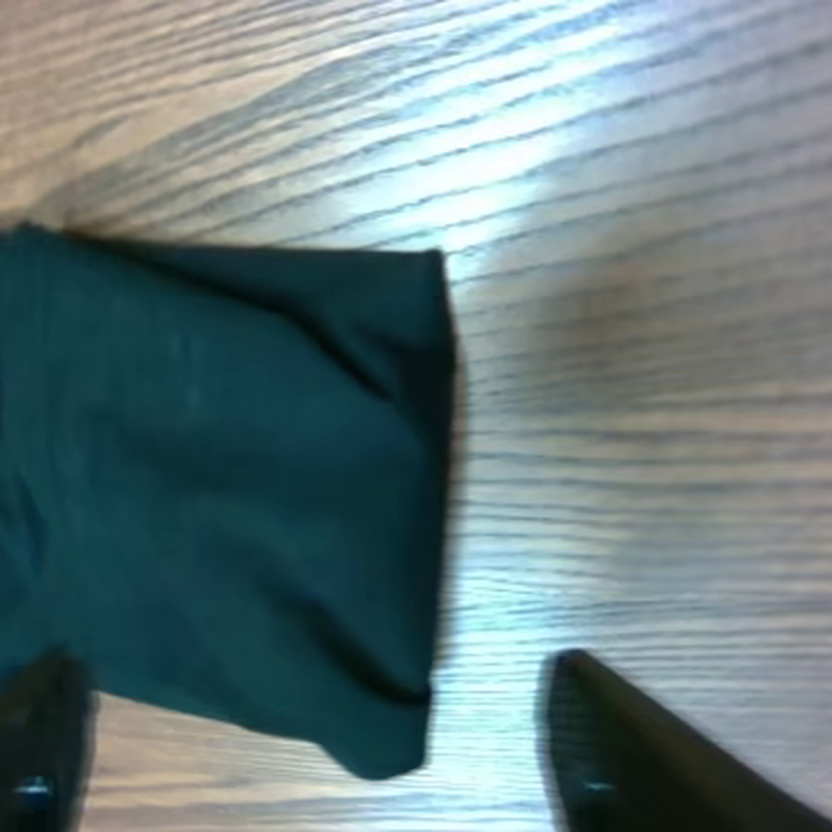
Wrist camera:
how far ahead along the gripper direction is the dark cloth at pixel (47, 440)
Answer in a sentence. The approach depth from the fingertips to the dark cloth at pixel (47, 440) is about 0.20 metres.
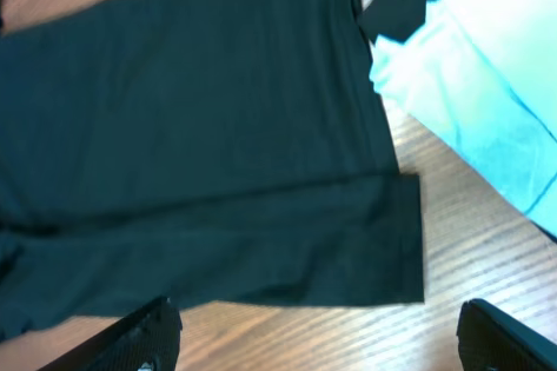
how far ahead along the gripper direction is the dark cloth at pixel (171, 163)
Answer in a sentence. The approach depth from the fingertips to the dark cloth at pixel (171, 163) is about 0.26 metres.
